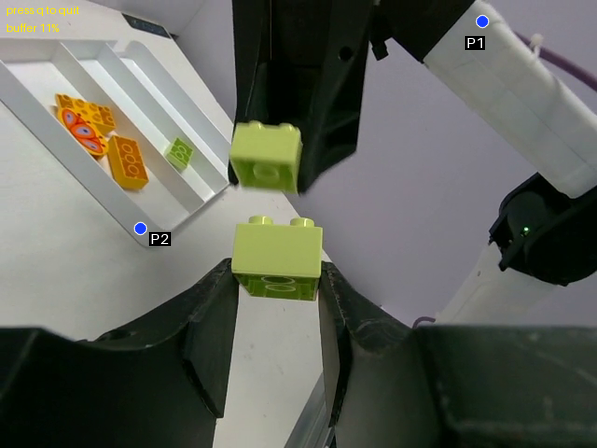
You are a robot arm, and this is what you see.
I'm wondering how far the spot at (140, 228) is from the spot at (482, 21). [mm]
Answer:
366 millimetres
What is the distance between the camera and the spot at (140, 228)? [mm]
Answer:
403 millimetres
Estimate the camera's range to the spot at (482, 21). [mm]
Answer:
256 millimetres
